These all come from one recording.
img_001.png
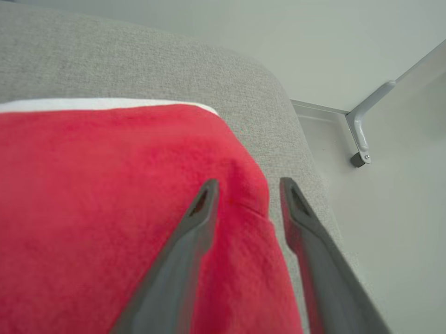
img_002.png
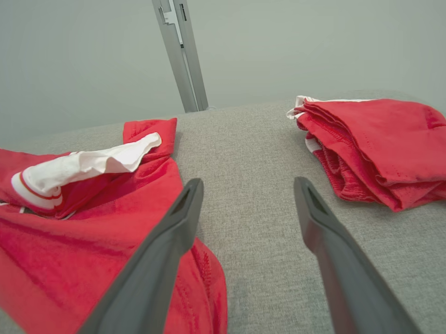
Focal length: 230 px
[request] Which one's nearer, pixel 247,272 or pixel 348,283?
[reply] It looks like pixel 348,283 is nearer.
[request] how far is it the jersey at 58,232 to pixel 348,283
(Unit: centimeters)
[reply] That's roughly 20.3cm.
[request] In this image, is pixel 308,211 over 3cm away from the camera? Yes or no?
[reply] Yes
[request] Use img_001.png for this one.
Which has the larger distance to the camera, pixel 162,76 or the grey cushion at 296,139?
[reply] The grey cushion at 296,139 is further away.
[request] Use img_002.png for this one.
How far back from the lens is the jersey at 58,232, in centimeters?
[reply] 18.3cm, roughly.
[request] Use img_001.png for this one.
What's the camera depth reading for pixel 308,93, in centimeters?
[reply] About 74.6cm from the camera.
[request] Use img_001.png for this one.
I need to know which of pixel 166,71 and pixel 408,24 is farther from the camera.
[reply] Looks like pixel 408,24.
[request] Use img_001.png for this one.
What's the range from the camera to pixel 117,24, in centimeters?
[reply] About 21.3cm.
